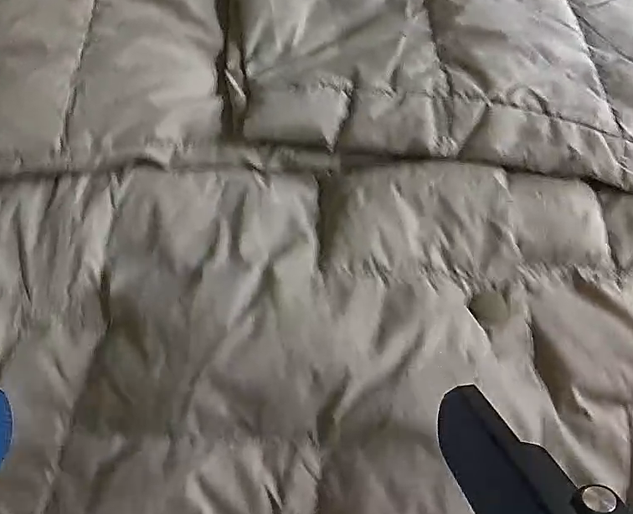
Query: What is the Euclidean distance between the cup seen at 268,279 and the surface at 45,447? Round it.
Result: No cup visible.
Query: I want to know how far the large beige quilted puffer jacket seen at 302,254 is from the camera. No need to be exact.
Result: 203 mm.
